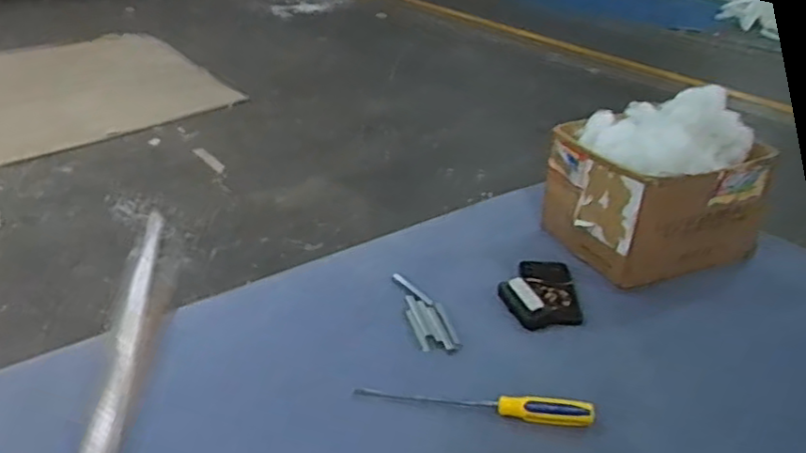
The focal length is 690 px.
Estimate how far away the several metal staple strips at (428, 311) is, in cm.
102.3
